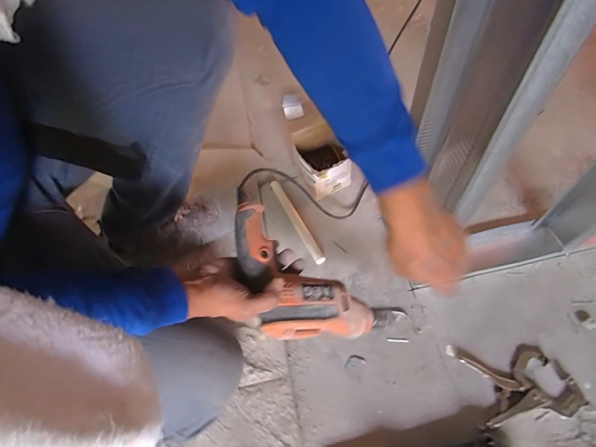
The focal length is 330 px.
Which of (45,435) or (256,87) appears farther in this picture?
(256,87)

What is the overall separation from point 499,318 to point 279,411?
1.322 ft

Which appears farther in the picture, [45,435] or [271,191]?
[271,191]

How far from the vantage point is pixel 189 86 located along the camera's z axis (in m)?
0.369

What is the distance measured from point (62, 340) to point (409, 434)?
0.484 metres

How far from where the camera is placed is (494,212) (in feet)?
2.288

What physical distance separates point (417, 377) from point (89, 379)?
18.87 inches

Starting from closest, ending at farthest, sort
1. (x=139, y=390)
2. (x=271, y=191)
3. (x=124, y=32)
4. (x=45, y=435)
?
(x=45, y=435), (x=139, y=390), (x=124, y=32), (x=271, y=191)

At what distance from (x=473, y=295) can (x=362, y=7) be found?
52.1 centimetres

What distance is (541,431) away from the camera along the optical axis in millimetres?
483

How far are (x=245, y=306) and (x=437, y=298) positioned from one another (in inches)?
15.04

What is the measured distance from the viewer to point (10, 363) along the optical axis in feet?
0.542

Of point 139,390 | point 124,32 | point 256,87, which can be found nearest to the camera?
point 139,390

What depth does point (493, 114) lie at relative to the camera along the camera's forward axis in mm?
310

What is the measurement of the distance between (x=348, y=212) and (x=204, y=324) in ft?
1.274

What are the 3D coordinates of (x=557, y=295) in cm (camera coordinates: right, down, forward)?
(46.4, 13.0, 58.5)

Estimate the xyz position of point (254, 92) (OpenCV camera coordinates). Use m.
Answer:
(-0.122, -0.372, 0.929)

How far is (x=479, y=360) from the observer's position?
0.533 m

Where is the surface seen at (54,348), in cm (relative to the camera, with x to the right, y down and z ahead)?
(-13.7, 7.0, 18.3)

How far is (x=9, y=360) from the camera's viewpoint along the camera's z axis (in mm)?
165

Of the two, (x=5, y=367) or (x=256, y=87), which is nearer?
(x=5, y=367)

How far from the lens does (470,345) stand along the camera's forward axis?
548 mm

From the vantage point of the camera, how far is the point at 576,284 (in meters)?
0.592
